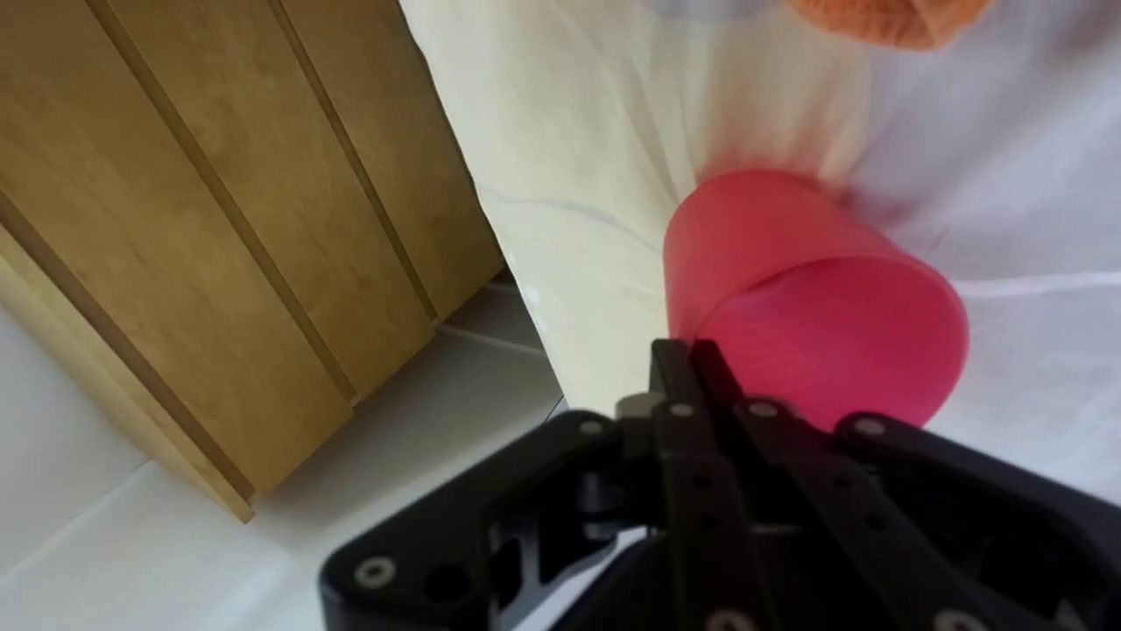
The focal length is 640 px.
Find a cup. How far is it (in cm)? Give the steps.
Location: (753, 228)
Edges: (676, 210), (941, 404)
Apparent size = √((941 − 676)² + (404 − 210)²) = 328 px
Real size ≈ 9.7 cm
Depth = focal length × real size ÷ apparent size = 640 × 9.7 ÷ 328 = 18.9 cm
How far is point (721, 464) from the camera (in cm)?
10.2
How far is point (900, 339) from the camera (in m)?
0.175
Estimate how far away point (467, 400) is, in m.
1.251
